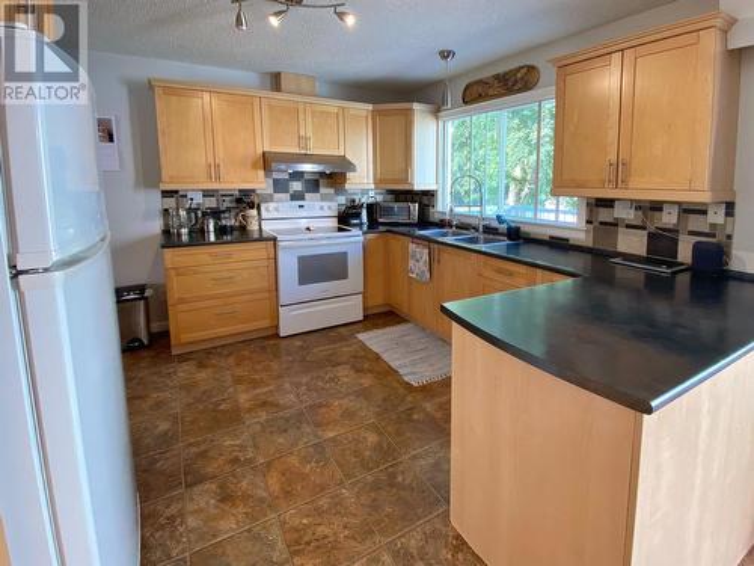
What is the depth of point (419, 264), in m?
3.75
